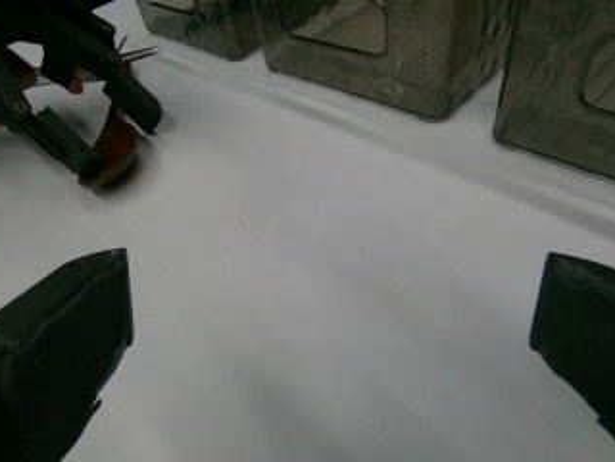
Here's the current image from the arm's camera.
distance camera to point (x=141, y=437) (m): 0.14
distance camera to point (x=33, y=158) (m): 0.28
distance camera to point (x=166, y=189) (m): 0.24
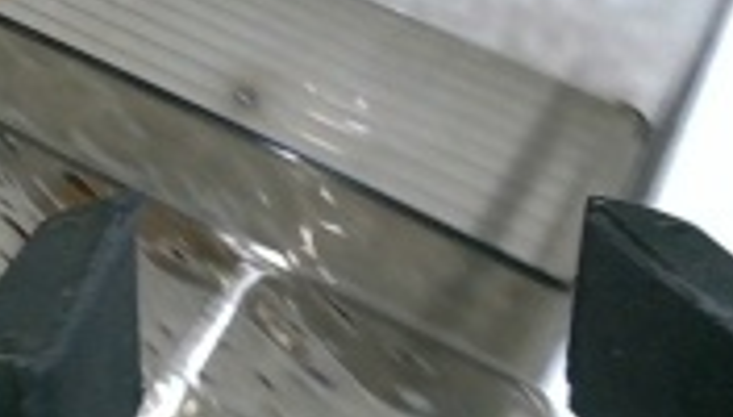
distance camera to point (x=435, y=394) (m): 0.19
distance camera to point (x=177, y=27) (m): 0.34
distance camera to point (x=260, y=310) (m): 0.20
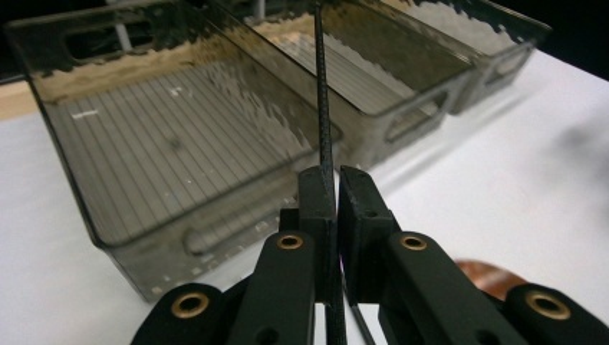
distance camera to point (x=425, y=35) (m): 0.35
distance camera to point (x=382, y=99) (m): 0.37
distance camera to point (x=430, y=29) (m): 0.34
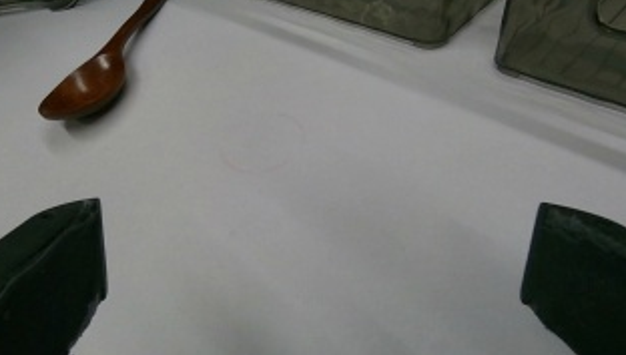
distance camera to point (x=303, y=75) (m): 0.23
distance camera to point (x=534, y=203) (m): 0.16
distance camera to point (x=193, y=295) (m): 0.15
